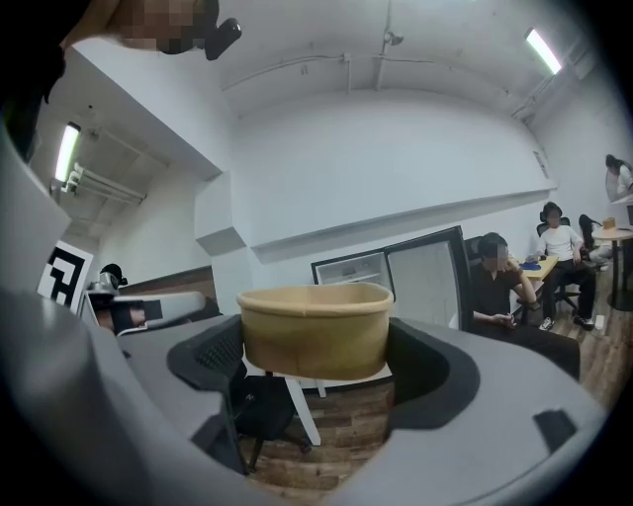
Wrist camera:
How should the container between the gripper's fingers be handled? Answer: Gently, without crushing its sides
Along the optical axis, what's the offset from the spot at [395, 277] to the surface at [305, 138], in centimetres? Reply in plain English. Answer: The offset in depth of the surface at [305, 138] relative to the spot at [395, 277] is 50.5 cm.
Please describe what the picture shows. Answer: A wide-angle view from a gripper shows a tan container between its dark fingers, in a white-walled room with a wooden floor, a black chair and several people in the background.
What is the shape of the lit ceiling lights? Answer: Long and straight, like tubes
